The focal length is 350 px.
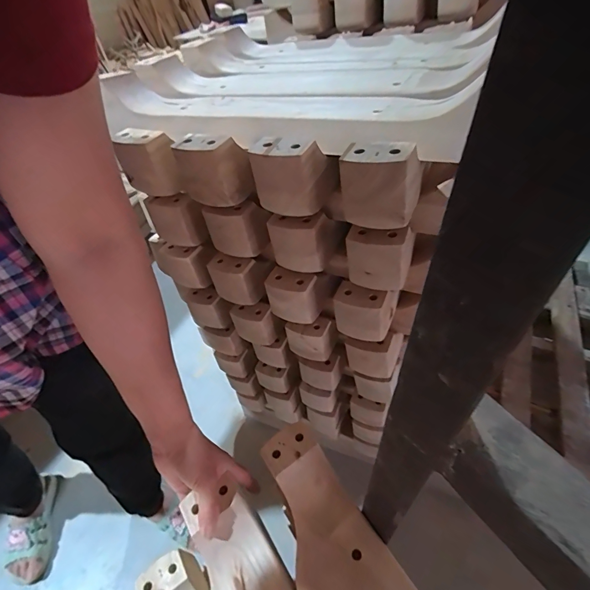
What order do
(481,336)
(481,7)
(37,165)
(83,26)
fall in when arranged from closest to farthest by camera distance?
1. (481,336)
2. (83,26)
3. (37,165)
4. (481,7)

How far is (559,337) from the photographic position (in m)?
1.00

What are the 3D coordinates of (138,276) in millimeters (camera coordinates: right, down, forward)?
(-137, -16, 303)

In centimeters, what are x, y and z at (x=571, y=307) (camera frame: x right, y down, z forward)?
(86.1, 3.9, 108.0)

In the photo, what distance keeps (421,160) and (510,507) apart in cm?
29.6

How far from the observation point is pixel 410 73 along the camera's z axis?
45.5 cm

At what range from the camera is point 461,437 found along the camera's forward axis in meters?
0.18

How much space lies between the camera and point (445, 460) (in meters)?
0.19

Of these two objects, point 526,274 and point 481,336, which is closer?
point 526,274

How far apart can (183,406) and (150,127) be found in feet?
1.11

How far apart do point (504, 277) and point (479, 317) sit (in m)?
0.02

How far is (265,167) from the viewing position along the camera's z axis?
35.5cm

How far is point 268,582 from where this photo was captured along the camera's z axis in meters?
0.35

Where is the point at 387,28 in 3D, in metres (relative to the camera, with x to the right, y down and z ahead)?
(0.181, -0.520, 0.677)

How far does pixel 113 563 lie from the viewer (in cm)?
80.6

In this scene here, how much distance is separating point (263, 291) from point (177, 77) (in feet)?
1.18

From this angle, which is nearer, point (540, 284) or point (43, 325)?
point (540, 284)

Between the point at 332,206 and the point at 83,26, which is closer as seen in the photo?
the point at 83,26

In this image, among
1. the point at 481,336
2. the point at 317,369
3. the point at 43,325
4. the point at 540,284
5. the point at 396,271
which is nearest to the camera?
the point at 540,284

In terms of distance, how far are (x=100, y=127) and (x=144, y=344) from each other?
0.18 m

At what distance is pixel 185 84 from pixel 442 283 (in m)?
0.56

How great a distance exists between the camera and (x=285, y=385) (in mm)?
695

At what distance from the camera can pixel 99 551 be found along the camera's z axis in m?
0.82
